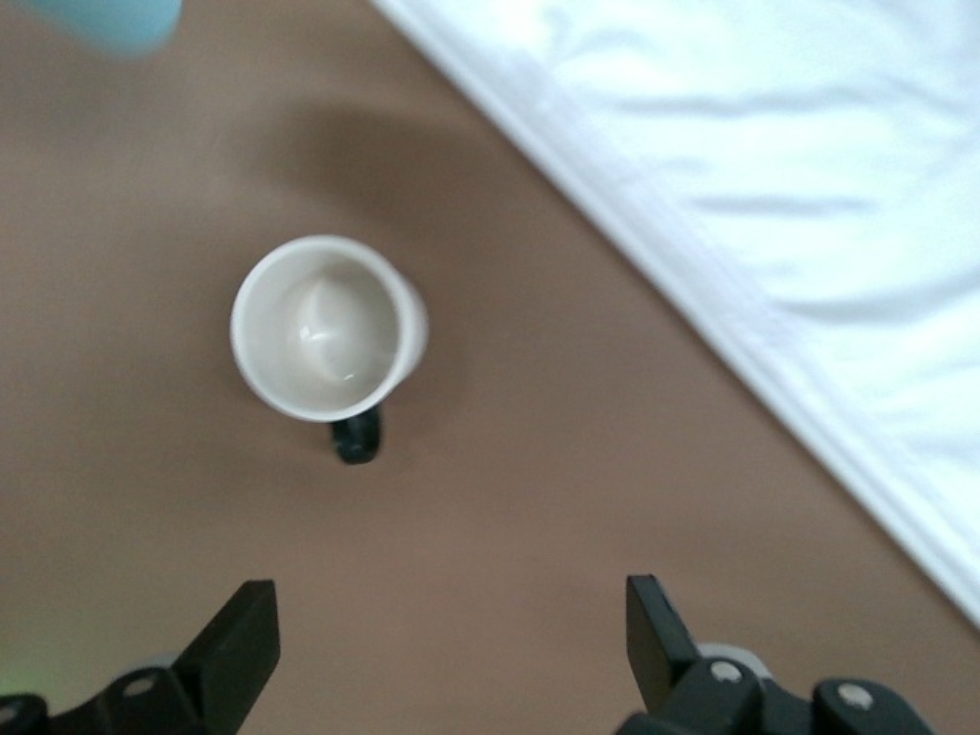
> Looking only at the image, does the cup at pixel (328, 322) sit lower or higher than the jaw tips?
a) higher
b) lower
a
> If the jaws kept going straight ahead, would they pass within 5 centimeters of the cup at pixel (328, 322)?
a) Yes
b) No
b
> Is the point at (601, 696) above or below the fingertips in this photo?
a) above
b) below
b
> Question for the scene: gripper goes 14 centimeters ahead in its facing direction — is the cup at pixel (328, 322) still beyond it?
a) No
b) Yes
b
